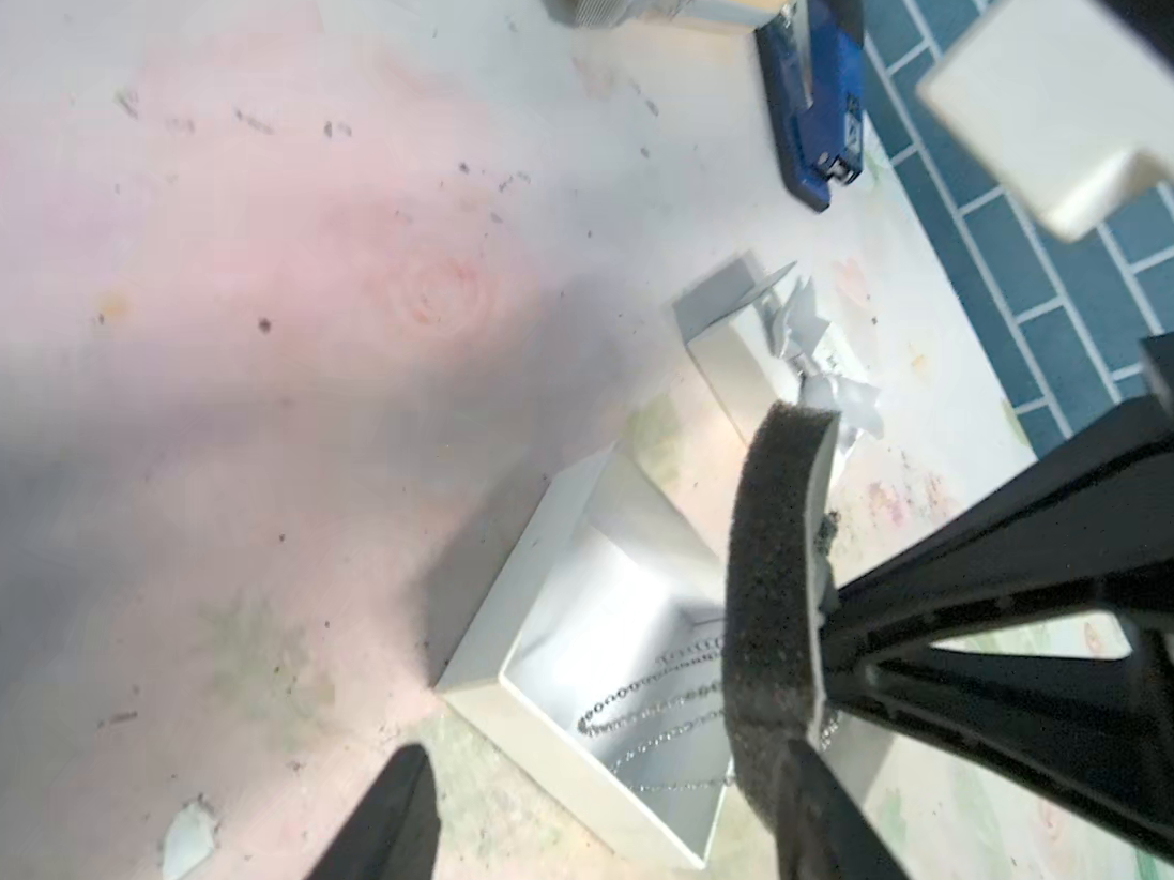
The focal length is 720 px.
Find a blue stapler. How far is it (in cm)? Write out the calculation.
Pixel: (813, 33)
Edge pixels: (764, 81), (863, 81)
Apparent size = 863 − 764 = 99 px
Real size ≈ 5.7 cm
Depth = focal length × real size / apparent size = 720 × 5.7 / 99 = 41.5 cm
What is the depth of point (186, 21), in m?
0.20
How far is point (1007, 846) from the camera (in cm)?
31.7
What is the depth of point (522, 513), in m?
0.21
